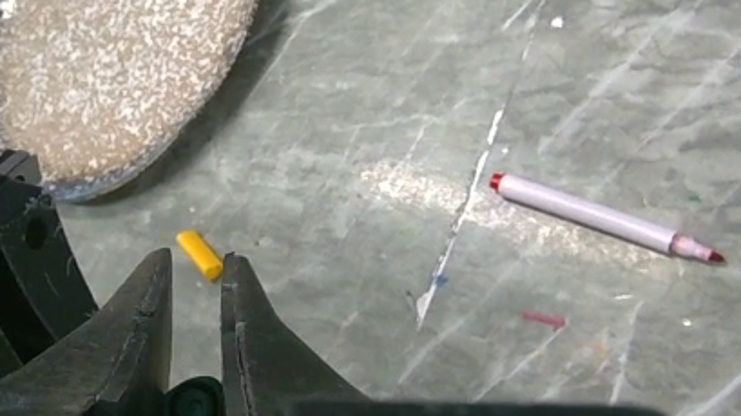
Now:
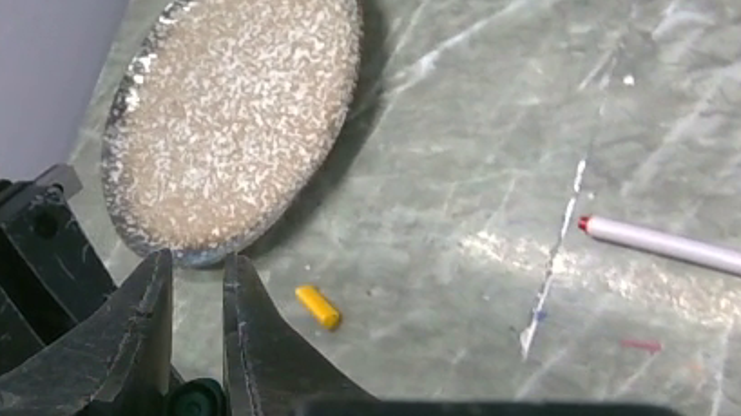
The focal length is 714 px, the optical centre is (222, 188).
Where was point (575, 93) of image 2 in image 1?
[497, 32]
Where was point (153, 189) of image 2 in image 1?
[27, 110]
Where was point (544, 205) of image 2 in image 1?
[454, 157]
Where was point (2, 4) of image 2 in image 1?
out of view
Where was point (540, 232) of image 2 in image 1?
[447, 187]
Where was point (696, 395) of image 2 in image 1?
[597, 377]
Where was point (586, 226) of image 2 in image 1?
[497, 185]
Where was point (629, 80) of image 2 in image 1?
[558, 22]
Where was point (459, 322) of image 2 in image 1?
[352, 282]
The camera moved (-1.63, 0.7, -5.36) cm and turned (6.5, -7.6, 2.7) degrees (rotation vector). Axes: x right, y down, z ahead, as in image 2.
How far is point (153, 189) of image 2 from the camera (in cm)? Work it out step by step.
In image 1: (27, 110)
Lens distortion: small
With the camera's turn undone = (27, 110) rotated by (-6.5, 7.6, -2.7) degrees = (125, 199)
Disparity in x = 125 - 153 = -28 px
Pixels from centre = 125 - 222 = -97 px
Depth = (focal length * move right - pixels from centre * move ahead) / disparity = (714 * (-1.63) - (-97) * (-5.36)) / (-28) = (-1163.82 - 519.92) / (-28) = -1683.74 / (-28) = 60.1 cm
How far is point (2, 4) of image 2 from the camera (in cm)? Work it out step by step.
In image 1: out of view, so can't triangulate
Depth ~ 69.6 cm
